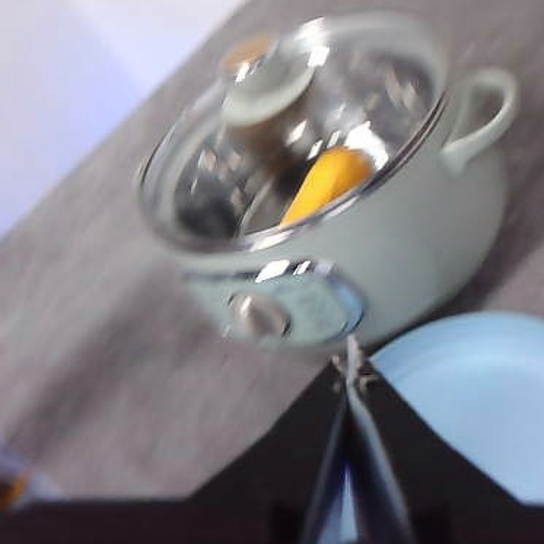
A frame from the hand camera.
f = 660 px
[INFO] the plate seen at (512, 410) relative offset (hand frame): 9.5 centimeters right, 15.5 centimeters down, 20.8 centimeters forward
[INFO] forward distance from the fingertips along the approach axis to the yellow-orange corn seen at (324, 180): 35.0 centimeters
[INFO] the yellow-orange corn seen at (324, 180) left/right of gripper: left
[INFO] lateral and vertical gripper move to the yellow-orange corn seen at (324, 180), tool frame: 1.8 centimeters left, 5.5 centimeters down
